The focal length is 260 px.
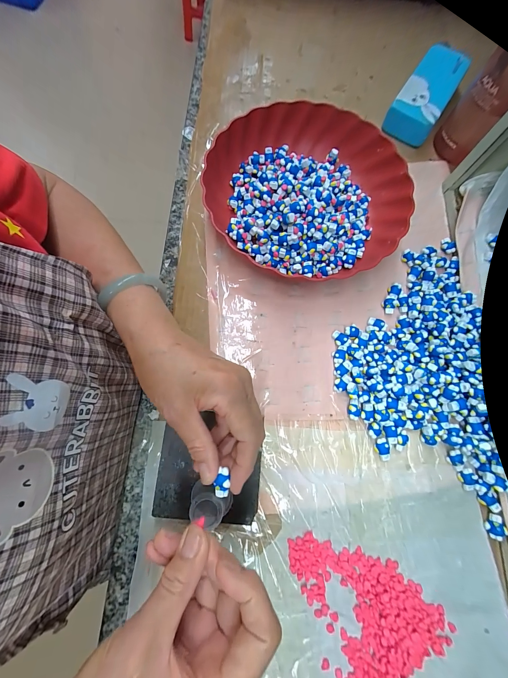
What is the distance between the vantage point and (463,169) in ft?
1.149

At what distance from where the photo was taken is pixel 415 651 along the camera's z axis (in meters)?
0.236

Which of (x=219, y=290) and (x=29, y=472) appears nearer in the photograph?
(x=29, y=472)

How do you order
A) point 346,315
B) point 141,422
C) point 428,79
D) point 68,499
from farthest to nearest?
point 428,79, point 346,315, point 141,422, point 68,499

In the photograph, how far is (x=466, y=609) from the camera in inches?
10.00

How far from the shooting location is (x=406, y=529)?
0.878 feet

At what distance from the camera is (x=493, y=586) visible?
259mm

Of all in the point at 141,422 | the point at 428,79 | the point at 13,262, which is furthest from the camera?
the point at 428,79

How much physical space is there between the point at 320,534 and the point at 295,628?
8.0 cm

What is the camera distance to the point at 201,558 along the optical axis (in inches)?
6.13

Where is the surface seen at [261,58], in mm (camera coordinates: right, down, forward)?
(12, -476, 448)

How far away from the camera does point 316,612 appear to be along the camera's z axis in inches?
9.68

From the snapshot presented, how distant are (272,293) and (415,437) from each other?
0.228 metres

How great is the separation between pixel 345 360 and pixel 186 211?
0.923 feet

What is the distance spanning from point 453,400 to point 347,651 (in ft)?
0.841

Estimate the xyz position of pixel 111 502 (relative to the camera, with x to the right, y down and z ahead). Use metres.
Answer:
(-0.135, 0.155, 0.250)

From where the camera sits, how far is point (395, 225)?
32.3 centimetres

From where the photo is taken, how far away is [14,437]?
15.2 cm

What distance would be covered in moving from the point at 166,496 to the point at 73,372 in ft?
0.487

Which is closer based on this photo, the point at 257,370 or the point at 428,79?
the point at 257,370

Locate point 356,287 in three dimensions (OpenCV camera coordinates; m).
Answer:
(0.130, -0.065, 0.336)

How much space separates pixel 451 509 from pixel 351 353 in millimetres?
189

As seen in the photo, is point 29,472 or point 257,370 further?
point 257,370
